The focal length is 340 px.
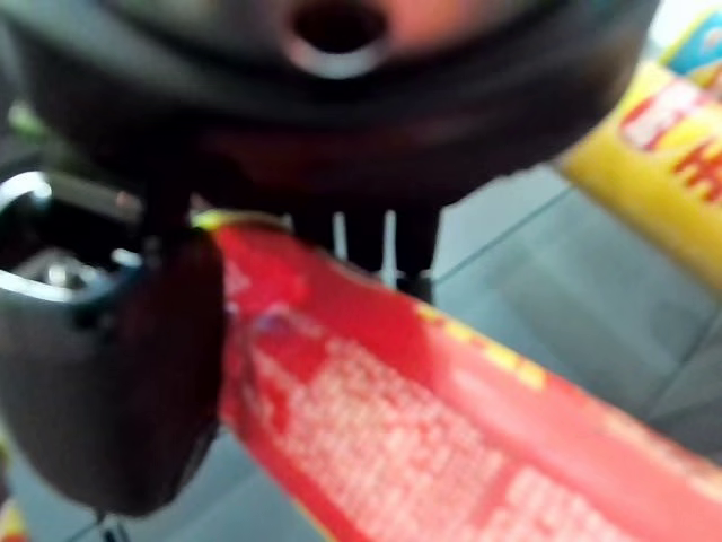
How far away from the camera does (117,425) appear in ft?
0.22

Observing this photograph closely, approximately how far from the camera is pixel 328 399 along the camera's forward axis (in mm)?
79

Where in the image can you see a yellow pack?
(666, 159)

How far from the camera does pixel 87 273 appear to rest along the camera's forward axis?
0.06 metres

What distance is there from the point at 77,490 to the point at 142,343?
0.141ft

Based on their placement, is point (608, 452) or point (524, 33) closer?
point (524, 33)

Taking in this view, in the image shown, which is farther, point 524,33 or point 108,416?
point 108,416

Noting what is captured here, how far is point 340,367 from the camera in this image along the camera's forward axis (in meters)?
0.08

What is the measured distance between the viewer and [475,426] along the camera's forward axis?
7.1 centimetres

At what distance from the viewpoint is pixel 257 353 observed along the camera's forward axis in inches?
3.40

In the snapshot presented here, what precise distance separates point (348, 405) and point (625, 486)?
56 millimetres

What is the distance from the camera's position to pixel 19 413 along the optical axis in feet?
0.21

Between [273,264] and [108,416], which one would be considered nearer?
[108,416]

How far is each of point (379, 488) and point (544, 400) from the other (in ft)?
0.13

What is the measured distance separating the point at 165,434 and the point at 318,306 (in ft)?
0.14

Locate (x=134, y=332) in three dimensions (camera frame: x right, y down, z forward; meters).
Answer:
(-0.040, 0.009, 0.060)

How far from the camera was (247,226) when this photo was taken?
101mm

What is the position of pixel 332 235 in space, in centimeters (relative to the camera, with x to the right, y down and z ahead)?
(-0.9, -1.5, 11.0)

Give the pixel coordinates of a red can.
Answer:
(450, 429)
